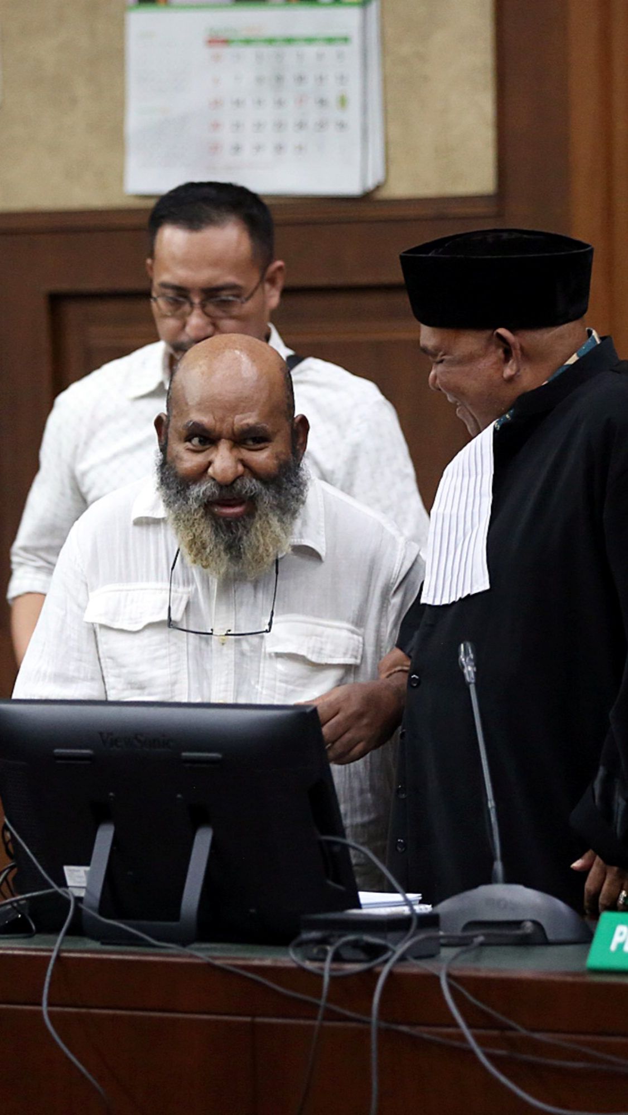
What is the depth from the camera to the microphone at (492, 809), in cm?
745.2
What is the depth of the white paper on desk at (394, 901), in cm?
746.9
